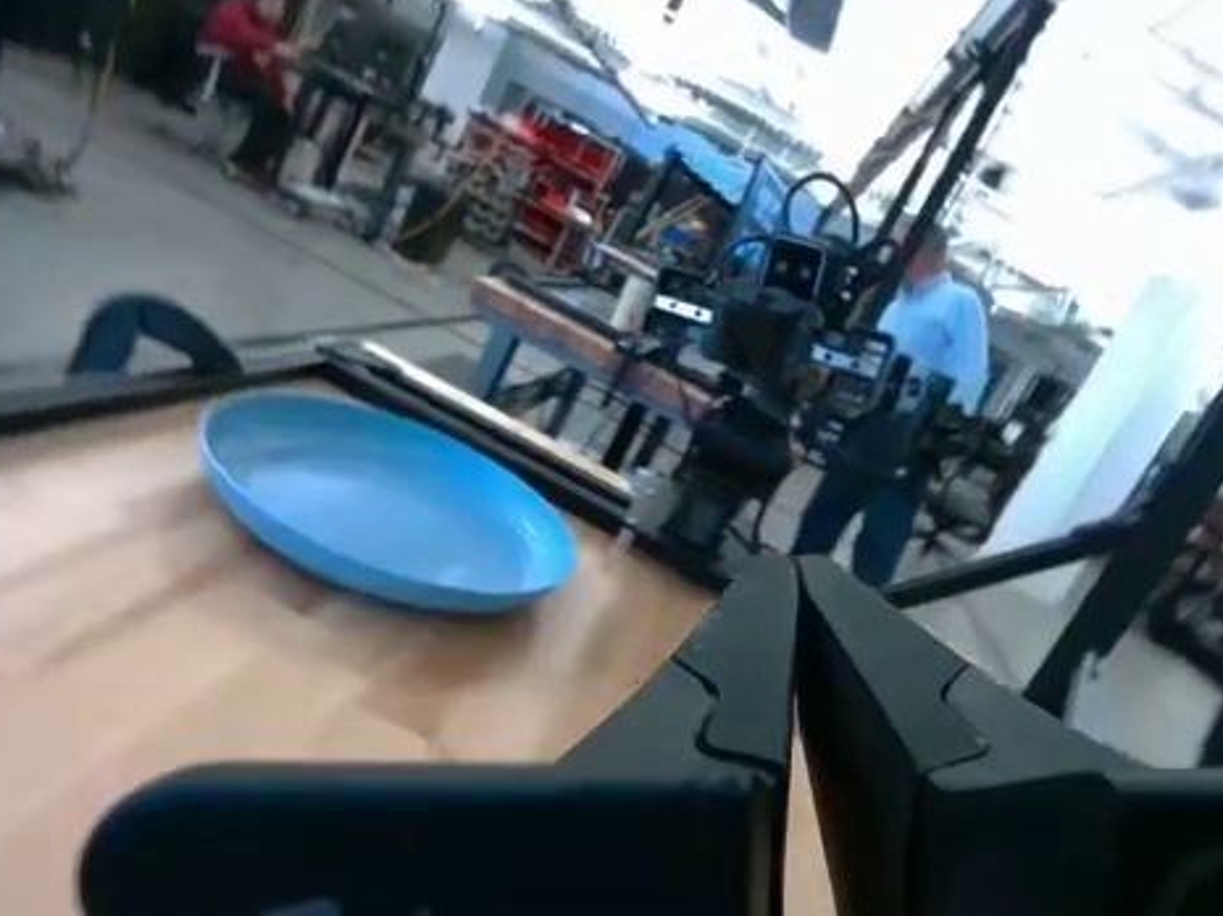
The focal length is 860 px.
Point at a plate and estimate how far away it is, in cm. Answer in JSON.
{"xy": [364, 493], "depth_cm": 59.7}
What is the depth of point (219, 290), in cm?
357.6
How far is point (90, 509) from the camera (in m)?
0.430
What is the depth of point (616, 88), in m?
4.943
